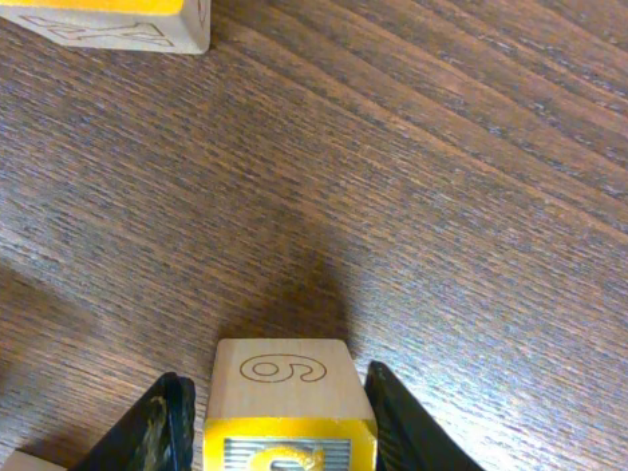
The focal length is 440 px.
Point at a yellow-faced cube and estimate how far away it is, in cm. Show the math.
Location: (289, 420)
Edge pixels: (208, 410), (371, 410)
Size in the image = 371 − 208 = 163 px
Actual size ≈ 2.9 cm
Distance = focal length × actual size / size in the image = 440 × 2.9 / 163 = 7.8 cm
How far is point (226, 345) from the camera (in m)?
0.10
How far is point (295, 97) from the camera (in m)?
0.09
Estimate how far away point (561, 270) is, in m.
0.10
